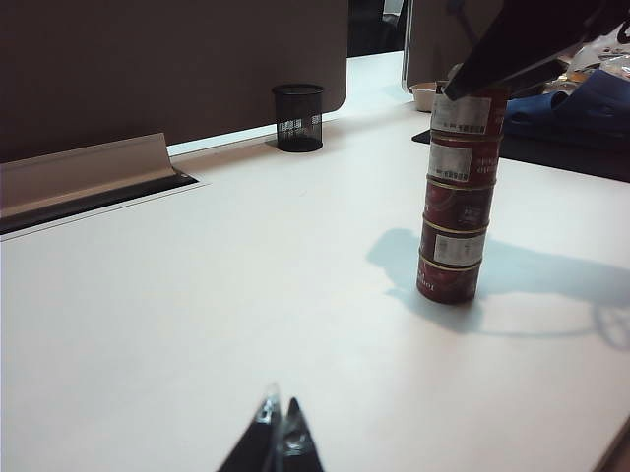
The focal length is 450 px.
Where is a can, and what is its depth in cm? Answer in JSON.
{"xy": [460, 159], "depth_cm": 32.7}
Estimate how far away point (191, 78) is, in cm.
71.1
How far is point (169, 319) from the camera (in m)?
0.38
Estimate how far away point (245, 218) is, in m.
0.54
